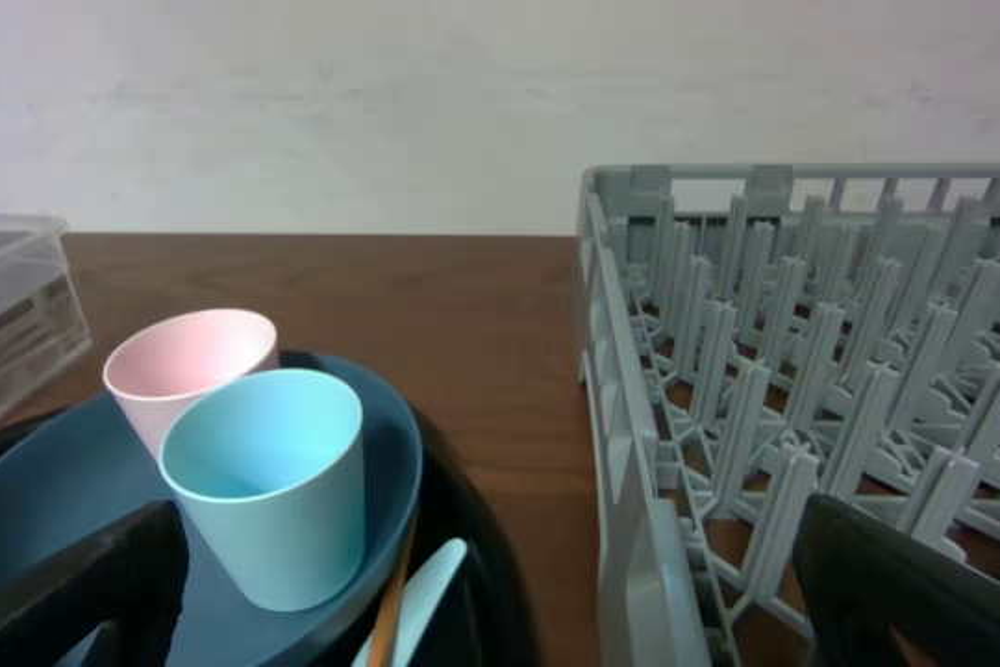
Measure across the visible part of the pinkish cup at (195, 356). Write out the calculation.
Actual span: about 7.5 cm
Edge pixels: (124, 412), (253, 313)
Apparent span = sqrt((253 - 124)^2 + (412 - 313)^2) = 163 px
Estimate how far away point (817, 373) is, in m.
0.314
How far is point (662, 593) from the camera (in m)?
0.159
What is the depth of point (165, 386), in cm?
29.7
